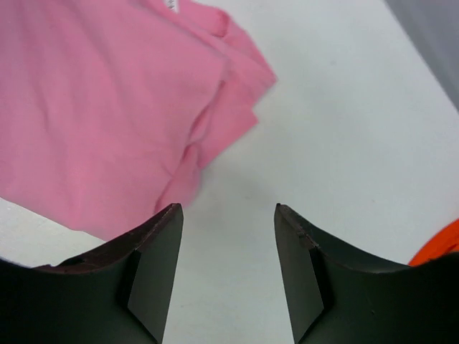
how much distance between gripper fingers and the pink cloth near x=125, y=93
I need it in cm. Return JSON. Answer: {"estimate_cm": 17.3}
